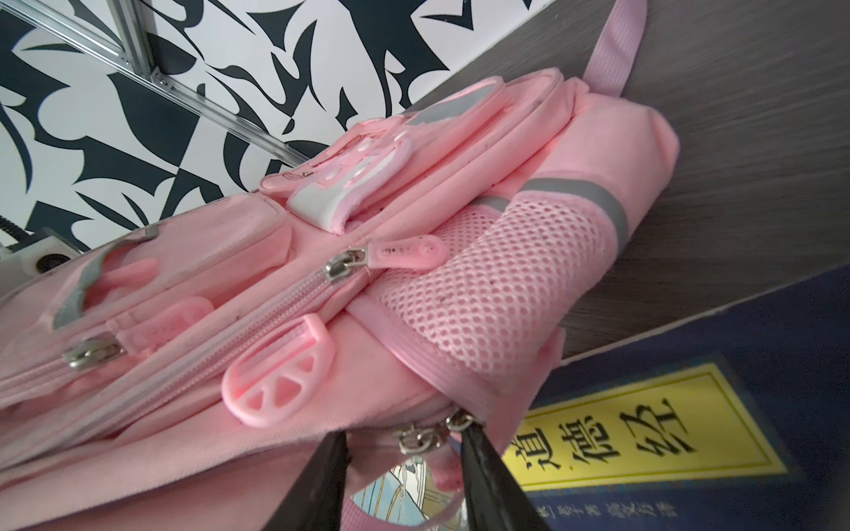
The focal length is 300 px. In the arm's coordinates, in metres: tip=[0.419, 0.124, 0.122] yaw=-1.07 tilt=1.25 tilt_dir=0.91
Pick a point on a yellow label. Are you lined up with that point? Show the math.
Yellow label: at (643, 436)
Spot straight below the gripper: (429, 439)
Offset right in the image ≈ 0.035 m
Offset up in the image ≈ 0.004 m
Image right, in the arm's axes = (cos(yaw), sin(yaw)) = (cos(-1.07), sin(-1.07)) = (0.480, -0.877)
Image up, in the arm's axes = (-sin(yaw), cos(yaw)) = (0.877, 0.480)
Move = offset right × image right + offset up × image up = 0.035 × (0.480, -0.877) + 0.004 × (0.877, 0.480) = (0.020, -0.029) m
Target = tip + move = (0.419, 0.124) + (0.020, -0.029) = (0.439, 0.095) m
Length of the move = √(0.020² + (-0.029)²) = 0.035 m
Lined up (within 0.02 m)? 0.035 ≥ 0.02, so no
